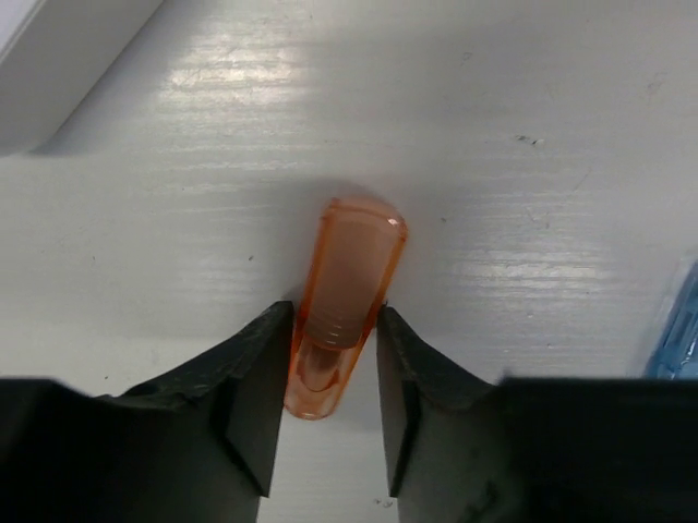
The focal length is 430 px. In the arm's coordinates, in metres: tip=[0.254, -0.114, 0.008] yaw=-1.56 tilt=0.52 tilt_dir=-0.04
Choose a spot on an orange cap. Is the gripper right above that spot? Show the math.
Orange cap: pixel (362, 234)
Spot straight below the gripper: (331, 313)
Error right in the picture ≈ 0.009 m
Error up in the picture ≈ 0.030 m
Picture right, in the arm's axes = (cos(yaw), sin(yaw)) = (cos(-1.56), sin(-1.56)) = (0.011, -1.000)
Picture up, in the arm's axes = (-sin(yaw), cos(yaw)) = (1.000, 0.011)
Move = error right × picture right + error up × picture up = 0.009 × (0.011, -1.000) + 0.030 × (1.000, 0.011) = (0.030, -0.009) m
New position = tip + move = (0.254, -0.114) + (0.030, -0.009) = (0.284, -0.123) m
Length of the move = √(0.030² + (-0.009)²) = 0.031 m
Lined up (within 0.02 m)? 0.031 ≥ 0.02, so no
